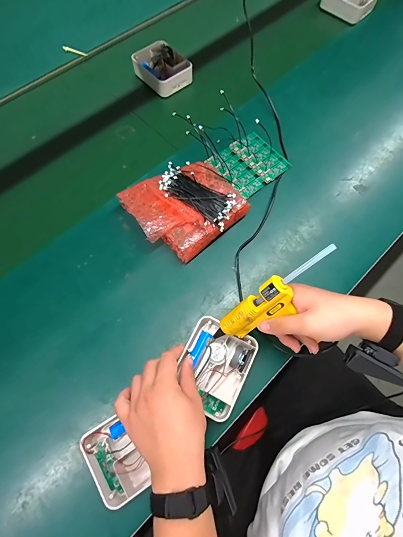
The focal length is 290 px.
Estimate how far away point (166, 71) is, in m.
0.684
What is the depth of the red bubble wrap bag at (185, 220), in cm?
54.6
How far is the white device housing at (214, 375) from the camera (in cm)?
44.6
